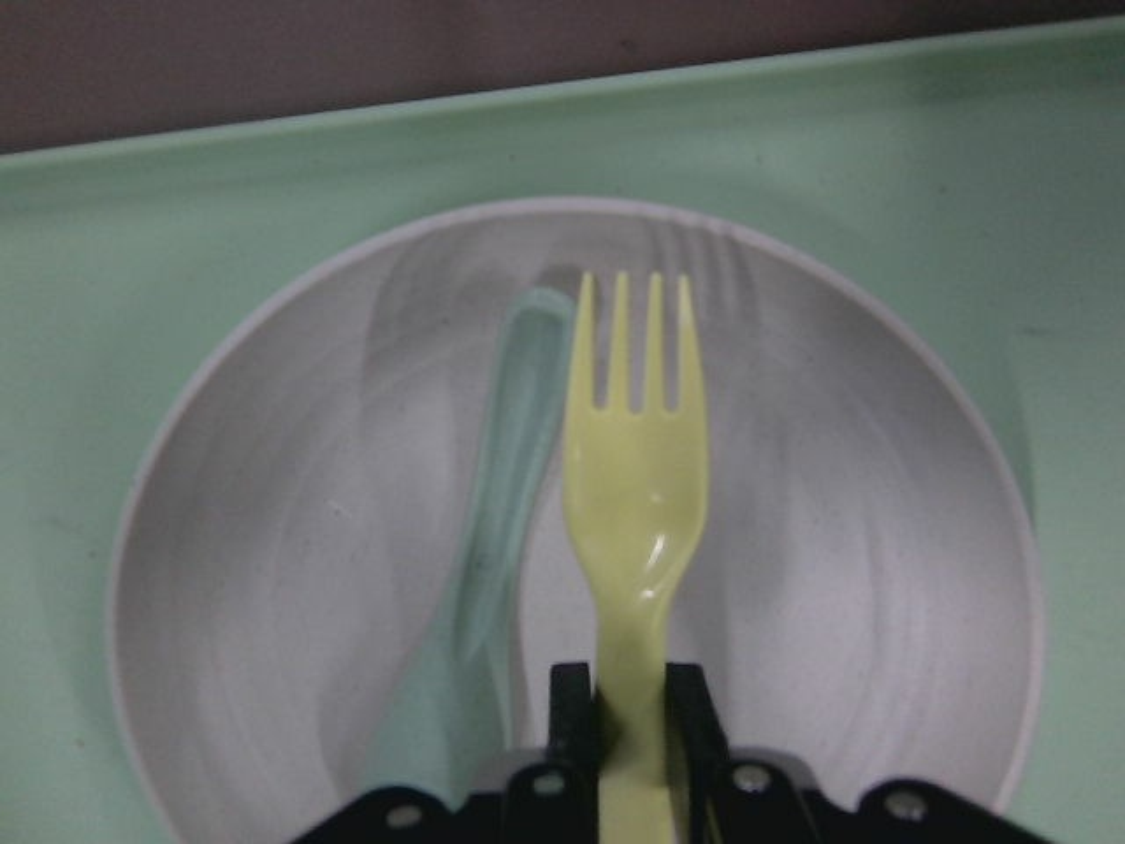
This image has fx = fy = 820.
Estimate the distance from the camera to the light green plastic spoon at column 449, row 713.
21.0 cm.
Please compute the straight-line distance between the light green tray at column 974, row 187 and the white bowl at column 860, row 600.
10.0 cm.
